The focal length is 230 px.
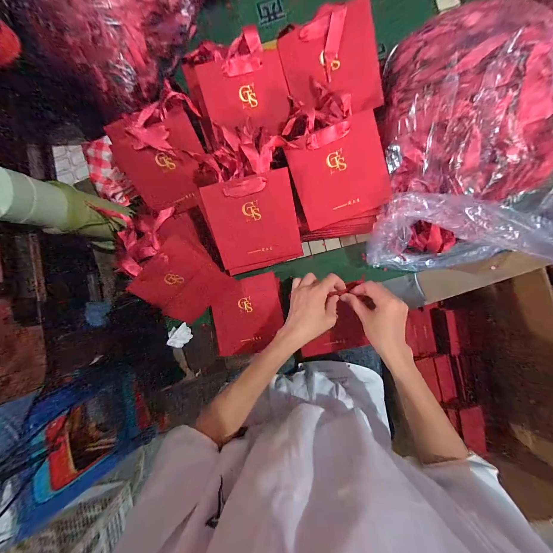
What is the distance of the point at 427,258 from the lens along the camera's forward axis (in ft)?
1.420

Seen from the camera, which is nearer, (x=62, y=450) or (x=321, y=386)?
(x=321, y=386)

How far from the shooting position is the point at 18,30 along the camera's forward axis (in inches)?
15.67

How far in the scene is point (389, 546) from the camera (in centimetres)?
20.8

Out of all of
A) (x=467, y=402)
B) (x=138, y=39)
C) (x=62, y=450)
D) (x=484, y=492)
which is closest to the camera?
(x=484, y=492)

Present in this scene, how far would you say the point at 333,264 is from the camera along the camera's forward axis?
1.578 ft

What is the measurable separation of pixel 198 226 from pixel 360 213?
28.9 centimetres

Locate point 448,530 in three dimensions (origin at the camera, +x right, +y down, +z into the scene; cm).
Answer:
(17.7, 26.2, 24.2)

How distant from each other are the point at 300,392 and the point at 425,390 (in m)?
0.223

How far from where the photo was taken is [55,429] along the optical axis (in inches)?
21.48

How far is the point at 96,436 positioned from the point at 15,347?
0.553 metres

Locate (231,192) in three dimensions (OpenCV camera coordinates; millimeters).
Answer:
(-70, -131, 364)

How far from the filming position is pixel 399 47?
0.389 metres

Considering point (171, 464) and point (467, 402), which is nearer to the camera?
point (171, 464)

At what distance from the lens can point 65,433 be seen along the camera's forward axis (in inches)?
22.95

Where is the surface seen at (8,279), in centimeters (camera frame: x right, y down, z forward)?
(-38.2, 0.4, 33.4)

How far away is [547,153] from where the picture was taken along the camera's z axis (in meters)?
0.348

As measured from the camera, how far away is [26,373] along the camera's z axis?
1.152 ft

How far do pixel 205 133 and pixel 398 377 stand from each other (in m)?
0.524

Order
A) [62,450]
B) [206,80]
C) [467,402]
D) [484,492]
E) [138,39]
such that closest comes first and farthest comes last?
[484,492]
[206,80]
[138,39]
[62,450]
[467,402]

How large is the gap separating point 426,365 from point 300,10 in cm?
96.5

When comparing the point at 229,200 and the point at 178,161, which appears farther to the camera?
the point at 178,161

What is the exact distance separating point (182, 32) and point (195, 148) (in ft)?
0.971
